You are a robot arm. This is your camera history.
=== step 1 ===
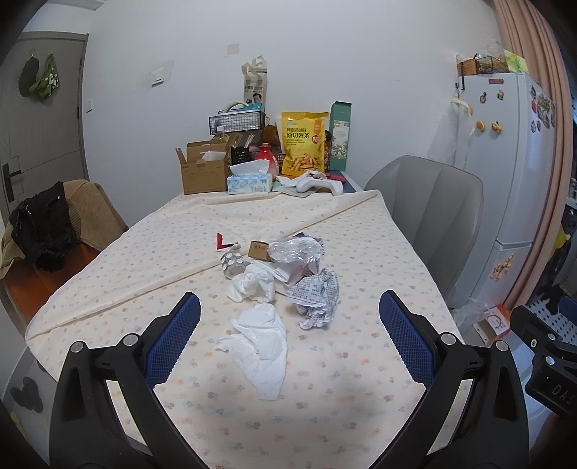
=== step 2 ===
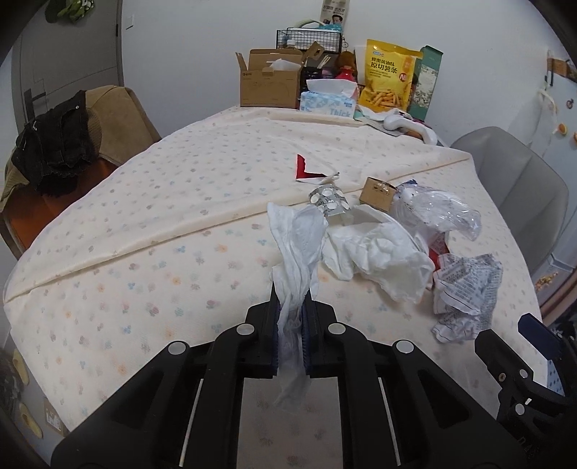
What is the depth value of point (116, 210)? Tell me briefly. Point (116, 210) is at a depth of 8.4in.
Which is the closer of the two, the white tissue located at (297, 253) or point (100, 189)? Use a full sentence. Between the white tissue located at (297, 253) and point (100, 189), the one more in the foreground is the white tissue located at (297, 253).
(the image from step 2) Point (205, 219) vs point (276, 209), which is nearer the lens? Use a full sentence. Looking at point (205, 219) and point (276, 209), the camera sits closer to point (276, 209).
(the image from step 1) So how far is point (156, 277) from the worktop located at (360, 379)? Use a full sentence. A string stretched from point (156, 277) to the worktop located at (360, 379) would measure 12.9in.
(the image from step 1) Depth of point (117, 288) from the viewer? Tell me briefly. The z-distance from the camera to point (117, 288) is 11.4in.
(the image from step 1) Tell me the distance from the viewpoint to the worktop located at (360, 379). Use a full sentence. The estimated depth of the worktop located at (360, 379) from the camera is 7.4in.
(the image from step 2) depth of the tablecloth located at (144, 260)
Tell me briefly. The depth of the tablecloth located at (144, 260) is 6.7in.
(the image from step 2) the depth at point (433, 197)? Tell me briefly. The image puts point (433, 197) at a depth of 6.4in.
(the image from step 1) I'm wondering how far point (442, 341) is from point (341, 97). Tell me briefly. Taking depth into account, point (341, 97) and point (442, 341) are 46.8in apart.
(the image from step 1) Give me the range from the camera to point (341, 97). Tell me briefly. Point (341, 97) lies at roughly 38.4in from the camera.
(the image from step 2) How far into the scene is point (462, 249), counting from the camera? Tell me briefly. Point (462, 249) is at a depth of 8.2in.
